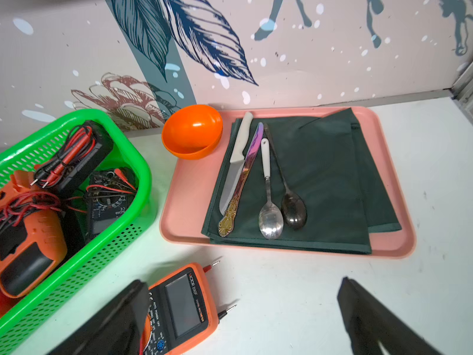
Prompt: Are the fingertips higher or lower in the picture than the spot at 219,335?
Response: higher

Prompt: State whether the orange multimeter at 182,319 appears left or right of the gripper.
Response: left

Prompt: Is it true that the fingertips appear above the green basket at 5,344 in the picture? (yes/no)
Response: yes

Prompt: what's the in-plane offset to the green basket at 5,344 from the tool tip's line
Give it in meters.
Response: 0.283 meters left and 0.186 meters down

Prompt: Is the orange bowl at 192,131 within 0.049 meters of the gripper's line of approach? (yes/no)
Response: no

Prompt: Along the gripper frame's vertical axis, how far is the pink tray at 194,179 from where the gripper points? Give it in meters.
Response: 0.084 meters down

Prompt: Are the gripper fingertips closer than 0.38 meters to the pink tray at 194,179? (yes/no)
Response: yes

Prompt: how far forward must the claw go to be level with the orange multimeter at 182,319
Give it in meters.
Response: 0.076 meters

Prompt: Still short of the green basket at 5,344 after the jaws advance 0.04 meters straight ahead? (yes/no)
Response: yes

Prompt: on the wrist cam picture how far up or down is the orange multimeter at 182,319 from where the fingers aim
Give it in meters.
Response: 0.160 meters down

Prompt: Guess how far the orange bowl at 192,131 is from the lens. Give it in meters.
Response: 0.390 meters

